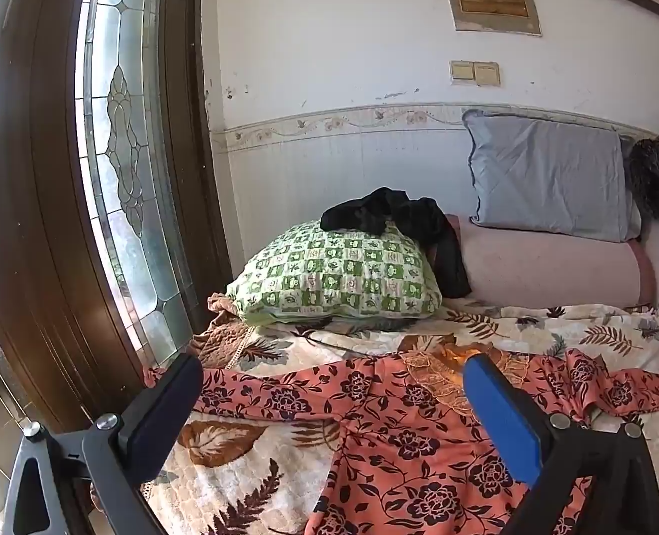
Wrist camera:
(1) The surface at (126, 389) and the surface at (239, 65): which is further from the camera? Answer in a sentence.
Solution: As for the surface at (126, 389) and the surface at (239, 65), the farther away is the surface at (239, 65).
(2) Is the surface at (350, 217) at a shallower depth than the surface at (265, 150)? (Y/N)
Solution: Y
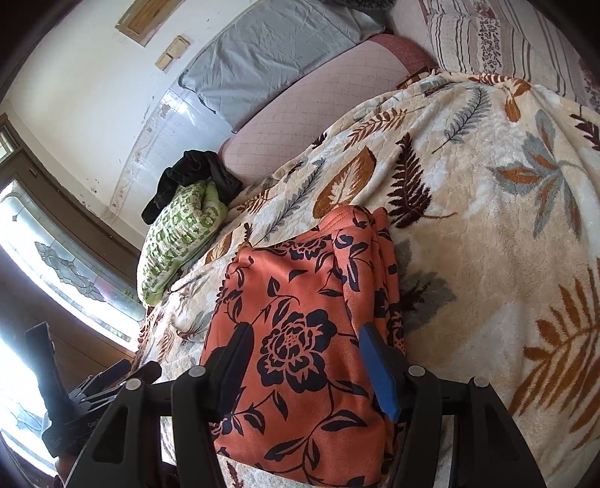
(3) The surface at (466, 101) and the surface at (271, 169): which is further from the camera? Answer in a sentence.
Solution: As for the surface at (466, 101) and the surface at (271, 169), the farther away is the surface at (271, 169).
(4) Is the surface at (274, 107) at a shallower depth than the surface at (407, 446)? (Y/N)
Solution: N
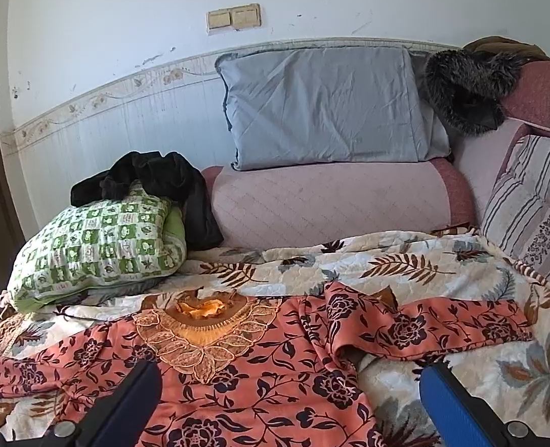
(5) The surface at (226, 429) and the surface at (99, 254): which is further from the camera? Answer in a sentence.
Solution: As for the surface at (226, 429) and the surface at (99, 254), the farther away is the surface at (99, 254).
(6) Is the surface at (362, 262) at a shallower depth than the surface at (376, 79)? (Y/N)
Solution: Y
